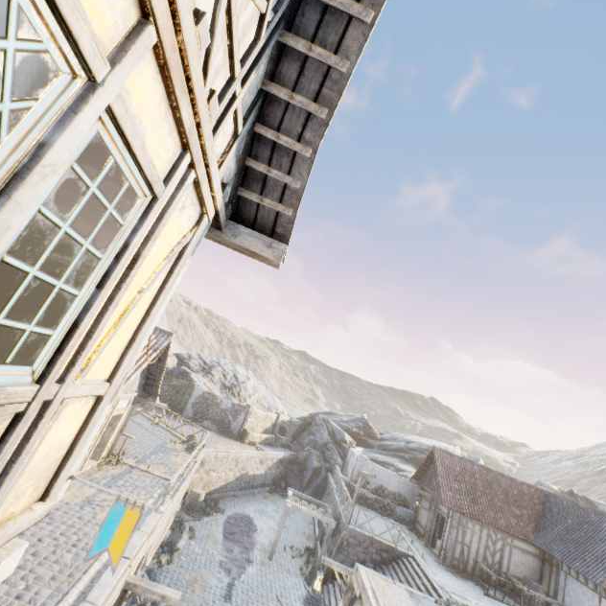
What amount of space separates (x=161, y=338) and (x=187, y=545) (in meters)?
11.7

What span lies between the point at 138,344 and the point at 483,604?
20.9 metres

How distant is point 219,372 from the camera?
39.1m

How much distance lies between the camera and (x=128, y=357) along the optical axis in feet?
8.89

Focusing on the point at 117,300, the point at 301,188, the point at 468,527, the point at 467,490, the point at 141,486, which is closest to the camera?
the point at 117,300

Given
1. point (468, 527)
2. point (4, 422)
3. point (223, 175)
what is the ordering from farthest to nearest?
1. point (468, 527)
2. point (223, 175)
3. point (4, 422)

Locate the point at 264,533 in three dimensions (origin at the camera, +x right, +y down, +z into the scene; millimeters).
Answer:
(-2595, 15355, 20521)

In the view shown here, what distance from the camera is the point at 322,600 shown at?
1590cm

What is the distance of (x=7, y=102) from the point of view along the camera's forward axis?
1042 millimetres

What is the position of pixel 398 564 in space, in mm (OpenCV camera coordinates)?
(5276, 14449, 17027)

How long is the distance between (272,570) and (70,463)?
19528 millimetres

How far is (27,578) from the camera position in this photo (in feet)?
21.8

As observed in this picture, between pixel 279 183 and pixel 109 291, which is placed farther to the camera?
pixel 279 183

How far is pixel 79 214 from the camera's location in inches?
61.2

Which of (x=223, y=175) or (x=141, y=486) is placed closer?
(x=223, y=175)

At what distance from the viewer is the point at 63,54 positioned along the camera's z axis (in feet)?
3.79

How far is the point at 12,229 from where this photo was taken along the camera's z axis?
125 centimetres

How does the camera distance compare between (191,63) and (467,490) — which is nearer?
(191,63)

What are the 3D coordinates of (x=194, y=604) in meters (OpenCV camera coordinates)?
(-4.36, 12.06, 12.34)

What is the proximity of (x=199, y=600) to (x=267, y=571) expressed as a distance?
4982mm

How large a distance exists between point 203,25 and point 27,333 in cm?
191

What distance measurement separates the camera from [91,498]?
10.5 metres

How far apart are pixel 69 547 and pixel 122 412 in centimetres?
600
